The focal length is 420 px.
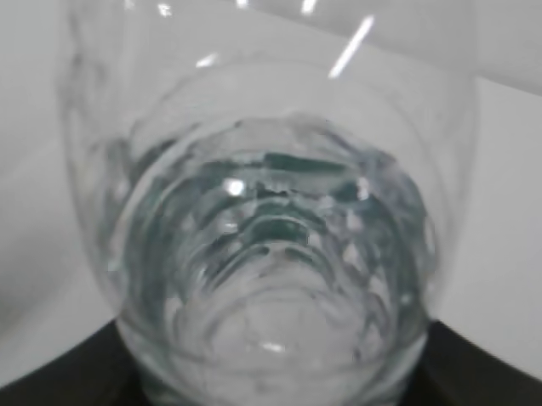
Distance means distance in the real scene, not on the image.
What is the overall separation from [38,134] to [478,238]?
1.097 feet

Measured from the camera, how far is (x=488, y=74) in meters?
0.45

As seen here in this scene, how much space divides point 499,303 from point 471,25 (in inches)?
11.27

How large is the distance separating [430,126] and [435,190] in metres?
0.08

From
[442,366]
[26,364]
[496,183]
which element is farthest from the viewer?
[496,183]

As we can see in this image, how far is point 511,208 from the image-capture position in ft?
1.08

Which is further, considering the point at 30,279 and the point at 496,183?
the point at 496,183

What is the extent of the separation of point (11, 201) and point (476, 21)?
0.43 meters

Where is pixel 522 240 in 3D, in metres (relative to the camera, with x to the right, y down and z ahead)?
(0.184, 0.028, 0.309)

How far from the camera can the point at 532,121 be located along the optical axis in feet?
1.36

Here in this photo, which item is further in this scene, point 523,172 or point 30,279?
point 523,172

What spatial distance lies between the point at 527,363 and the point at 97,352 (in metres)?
0.26

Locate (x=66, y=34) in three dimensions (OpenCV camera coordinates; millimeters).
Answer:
(-197, -163, 402)

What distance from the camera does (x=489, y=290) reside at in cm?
27.8

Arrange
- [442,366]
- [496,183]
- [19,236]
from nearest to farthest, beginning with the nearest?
1. [442,366]
2. [19,236]
3. [496,183]

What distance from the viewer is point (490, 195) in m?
0.34

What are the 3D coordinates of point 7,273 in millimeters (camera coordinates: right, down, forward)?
(-150, 40, 242)

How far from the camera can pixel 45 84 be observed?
0.35 m

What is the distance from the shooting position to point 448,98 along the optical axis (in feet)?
1.33

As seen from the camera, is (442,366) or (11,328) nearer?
(442,366)

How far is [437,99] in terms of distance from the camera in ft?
1.32

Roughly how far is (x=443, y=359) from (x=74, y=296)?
0.716 ft

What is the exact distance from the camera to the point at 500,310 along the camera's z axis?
269 mm
